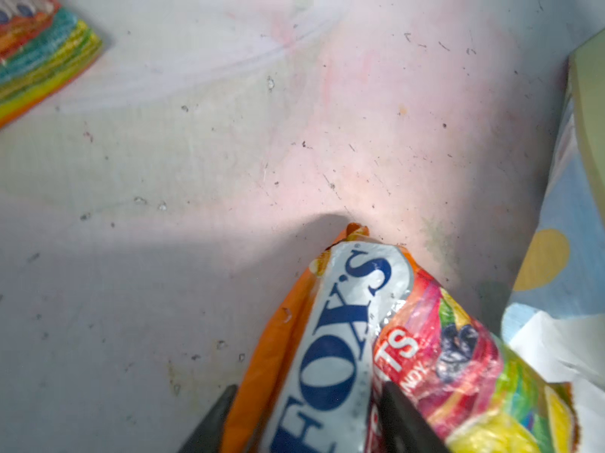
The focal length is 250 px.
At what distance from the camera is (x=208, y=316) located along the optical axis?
114mm

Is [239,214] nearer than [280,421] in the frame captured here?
No

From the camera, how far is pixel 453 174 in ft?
0.554

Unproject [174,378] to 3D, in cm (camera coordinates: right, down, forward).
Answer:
(-5.4, 6.1, 10.5)

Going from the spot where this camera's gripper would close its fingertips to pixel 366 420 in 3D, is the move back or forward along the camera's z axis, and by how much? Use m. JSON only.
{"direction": "back", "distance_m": 0.023}

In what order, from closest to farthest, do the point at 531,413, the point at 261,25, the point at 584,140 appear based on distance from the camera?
the point at 531,413, the point at 584,140, the point at 261,25

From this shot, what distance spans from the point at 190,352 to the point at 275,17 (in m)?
0.174

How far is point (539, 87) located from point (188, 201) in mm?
278

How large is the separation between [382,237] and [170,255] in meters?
0.109

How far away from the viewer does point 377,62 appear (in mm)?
171

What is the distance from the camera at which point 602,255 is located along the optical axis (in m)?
0.086

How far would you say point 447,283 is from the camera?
0.492ft

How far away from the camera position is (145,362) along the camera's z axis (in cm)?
10.4

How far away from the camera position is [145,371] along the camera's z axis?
0.103 m

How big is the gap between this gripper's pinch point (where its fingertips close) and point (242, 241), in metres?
0.070

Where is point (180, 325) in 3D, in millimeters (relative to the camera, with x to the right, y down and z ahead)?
(-53, 41, 111)

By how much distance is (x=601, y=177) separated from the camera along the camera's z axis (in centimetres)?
10.4

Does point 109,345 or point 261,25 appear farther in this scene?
point 261,25

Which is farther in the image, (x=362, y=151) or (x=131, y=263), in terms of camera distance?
(x=362, y=151)

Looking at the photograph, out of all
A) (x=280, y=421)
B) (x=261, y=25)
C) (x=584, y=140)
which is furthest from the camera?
(x=261, y=25)

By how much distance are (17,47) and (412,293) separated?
0.558 feet

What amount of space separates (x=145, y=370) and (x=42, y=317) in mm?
42

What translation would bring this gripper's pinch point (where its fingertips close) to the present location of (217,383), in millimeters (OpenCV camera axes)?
(-39, 7, 19)

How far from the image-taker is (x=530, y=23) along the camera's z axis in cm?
22.3

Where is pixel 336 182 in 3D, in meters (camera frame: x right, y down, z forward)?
(0.019, -0.022, 0.145)

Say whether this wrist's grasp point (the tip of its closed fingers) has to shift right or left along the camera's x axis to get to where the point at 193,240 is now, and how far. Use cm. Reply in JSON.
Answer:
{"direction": "left", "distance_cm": 5.3}

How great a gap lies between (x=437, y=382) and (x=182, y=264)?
113mm
